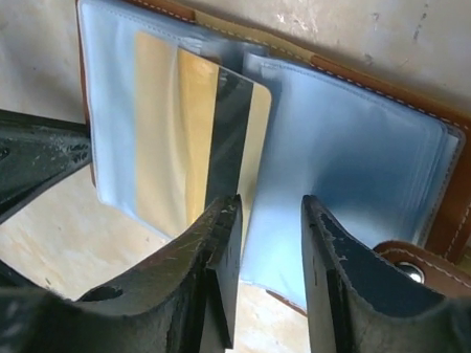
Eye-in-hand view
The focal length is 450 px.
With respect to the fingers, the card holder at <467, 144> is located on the right.
